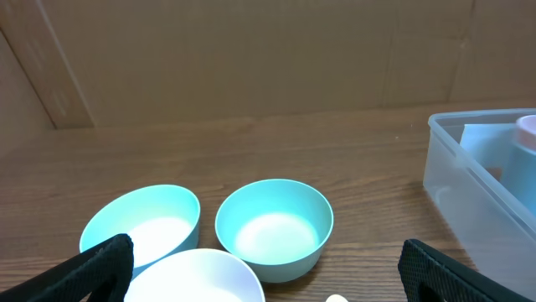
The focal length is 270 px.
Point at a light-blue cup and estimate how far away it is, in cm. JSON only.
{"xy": [274, 217], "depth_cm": 33.2}
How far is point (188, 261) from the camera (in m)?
0.242
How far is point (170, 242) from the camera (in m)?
0.314
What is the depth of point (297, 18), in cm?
51.1
